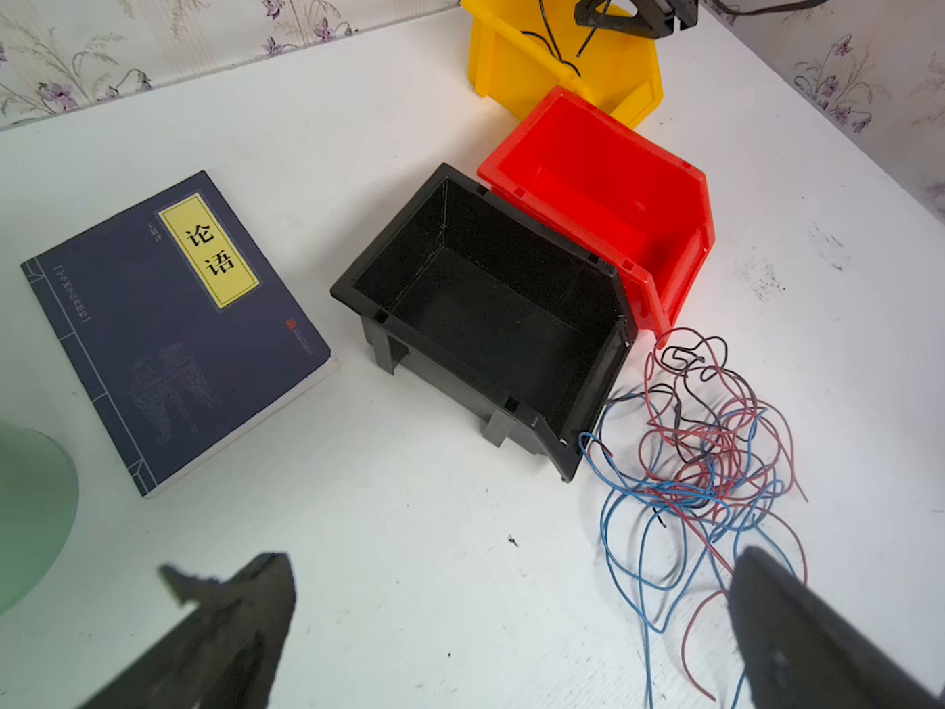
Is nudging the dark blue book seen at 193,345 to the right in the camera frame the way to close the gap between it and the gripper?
yes
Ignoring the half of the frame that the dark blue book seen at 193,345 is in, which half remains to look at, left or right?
right
